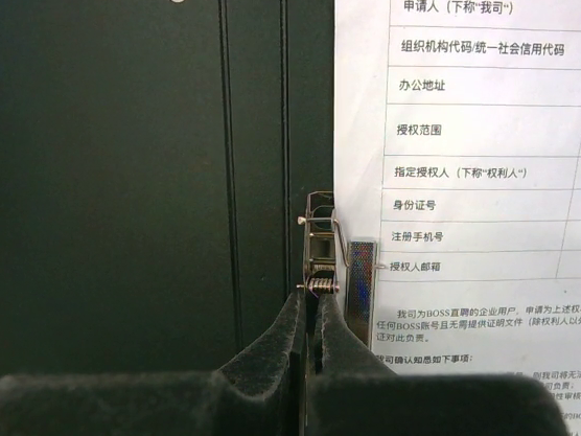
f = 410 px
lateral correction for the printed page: 2.8 inches to the right
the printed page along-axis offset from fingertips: 2.4 inches
